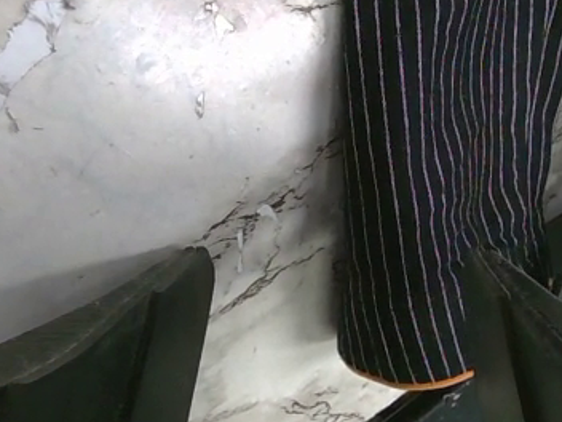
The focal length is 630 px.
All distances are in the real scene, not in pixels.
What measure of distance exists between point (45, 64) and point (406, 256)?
99mm

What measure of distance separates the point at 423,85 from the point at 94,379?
0.113 m

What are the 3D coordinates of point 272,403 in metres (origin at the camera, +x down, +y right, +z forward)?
(0.058, -0.002, 0.193)

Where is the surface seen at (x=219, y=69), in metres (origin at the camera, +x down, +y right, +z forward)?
(-0.032, -0.014, 0.143)

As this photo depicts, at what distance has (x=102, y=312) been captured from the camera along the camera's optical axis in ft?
0.345

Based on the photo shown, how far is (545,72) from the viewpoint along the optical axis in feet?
0.634

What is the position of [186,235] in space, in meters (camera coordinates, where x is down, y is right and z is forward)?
(0.006, -0.022, 0.154)

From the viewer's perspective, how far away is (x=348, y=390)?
0.700ft

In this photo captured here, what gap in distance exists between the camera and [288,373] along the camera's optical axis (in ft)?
0.630

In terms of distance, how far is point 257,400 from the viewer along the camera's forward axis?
189 millimetres

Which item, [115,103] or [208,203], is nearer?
[115,103]

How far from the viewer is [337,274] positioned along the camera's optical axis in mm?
190

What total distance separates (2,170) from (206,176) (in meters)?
0.044

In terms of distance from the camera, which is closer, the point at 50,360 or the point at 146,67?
the point at 50,360

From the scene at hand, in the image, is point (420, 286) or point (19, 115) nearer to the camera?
point (19, 115)

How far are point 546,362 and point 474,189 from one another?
0.109 meters

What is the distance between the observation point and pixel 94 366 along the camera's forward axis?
0.089 meters

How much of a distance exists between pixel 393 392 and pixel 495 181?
3.49 inches

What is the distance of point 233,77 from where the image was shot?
14.6cm

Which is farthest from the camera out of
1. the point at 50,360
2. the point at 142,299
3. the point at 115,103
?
the point at 115,103

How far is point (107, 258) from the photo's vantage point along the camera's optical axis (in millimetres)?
145

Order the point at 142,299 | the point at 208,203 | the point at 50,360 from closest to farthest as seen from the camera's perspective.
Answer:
the point at 50,360
the point at 142,299
the point at 208,203

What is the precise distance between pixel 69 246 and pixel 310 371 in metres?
0.090
